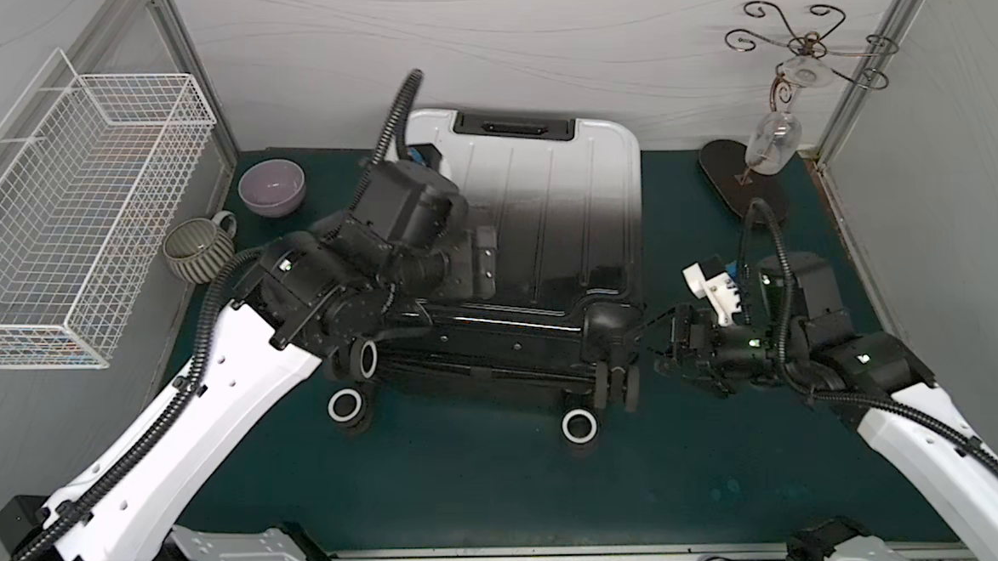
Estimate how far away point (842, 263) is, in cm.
110.7
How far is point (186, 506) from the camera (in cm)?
41.2
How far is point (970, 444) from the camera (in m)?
0.472
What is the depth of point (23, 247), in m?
0.682
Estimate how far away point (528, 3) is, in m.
1.025
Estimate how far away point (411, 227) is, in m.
0.482
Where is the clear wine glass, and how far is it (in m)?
(775, 141), 1.003 m
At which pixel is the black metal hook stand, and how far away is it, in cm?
(750, 195), 116.8 cm
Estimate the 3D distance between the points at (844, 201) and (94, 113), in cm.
128.3
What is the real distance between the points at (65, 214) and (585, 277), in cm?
62.6
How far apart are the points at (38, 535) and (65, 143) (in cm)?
52.7
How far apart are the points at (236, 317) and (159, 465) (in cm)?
10.0
